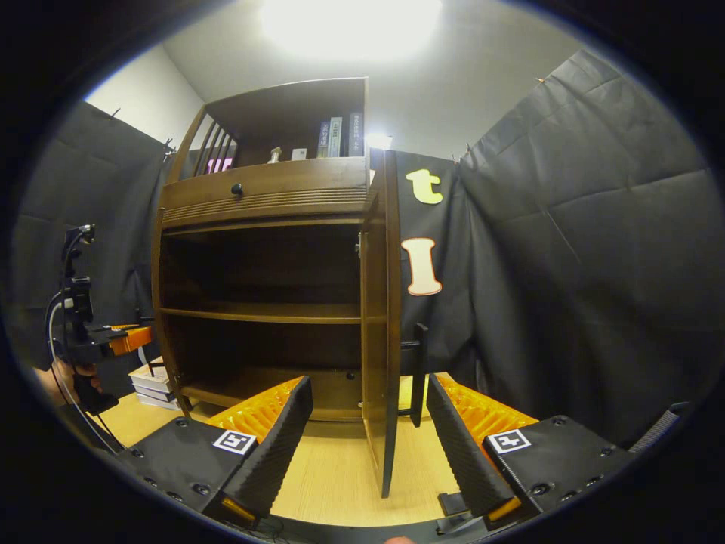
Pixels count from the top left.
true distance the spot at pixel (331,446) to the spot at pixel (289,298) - 54.3 cm
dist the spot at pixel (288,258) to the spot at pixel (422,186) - 97.2 cm
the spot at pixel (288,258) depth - 79.6 cm
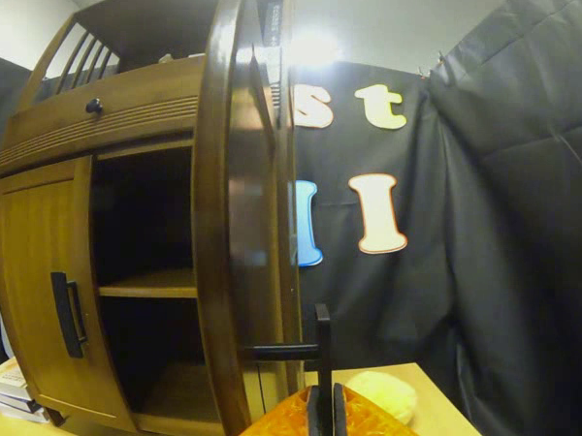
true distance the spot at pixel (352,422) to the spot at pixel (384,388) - 53.3 cm
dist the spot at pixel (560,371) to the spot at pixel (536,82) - 83.3 cm
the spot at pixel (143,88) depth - 40.6 cm
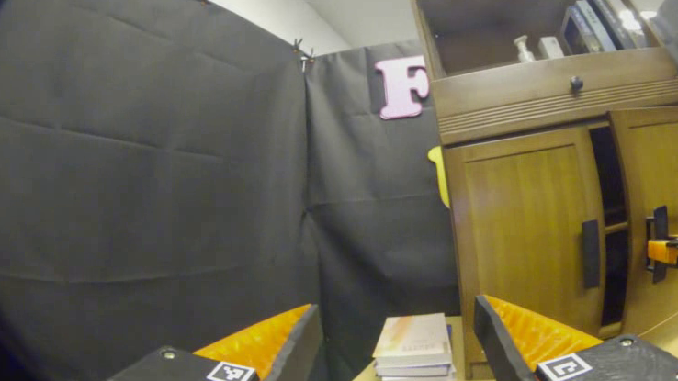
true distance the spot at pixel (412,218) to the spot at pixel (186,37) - 127.2 cm
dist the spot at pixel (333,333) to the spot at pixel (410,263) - 53.9 cm
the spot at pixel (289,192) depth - 122.2 cm
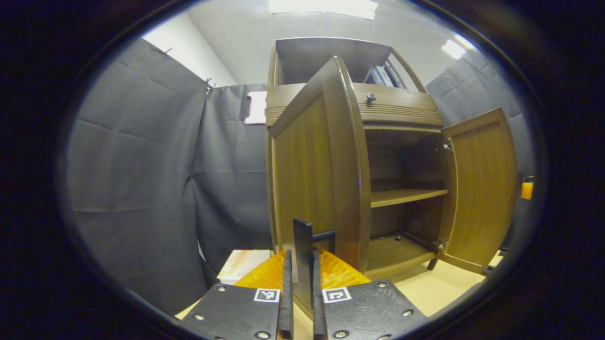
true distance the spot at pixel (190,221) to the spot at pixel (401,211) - 126.4 cm
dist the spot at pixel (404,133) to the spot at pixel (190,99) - 135.3 cm
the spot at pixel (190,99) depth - 85.5 cm
